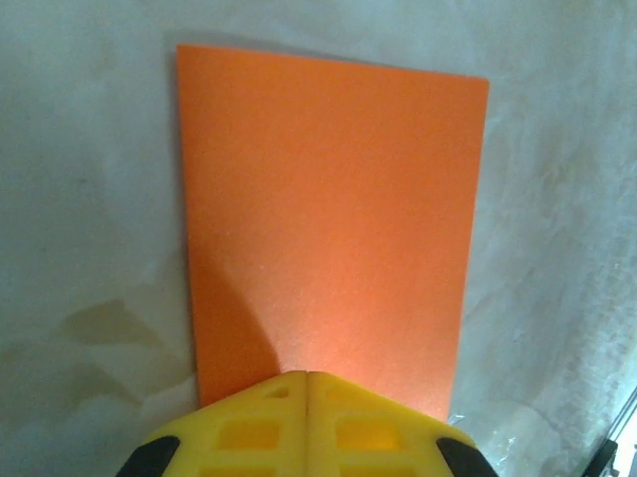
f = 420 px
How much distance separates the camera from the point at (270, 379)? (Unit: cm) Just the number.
8.6

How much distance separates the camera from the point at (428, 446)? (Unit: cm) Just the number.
6.2

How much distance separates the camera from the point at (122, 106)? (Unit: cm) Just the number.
5.8

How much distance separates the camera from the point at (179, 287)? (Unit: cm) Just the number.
7.1

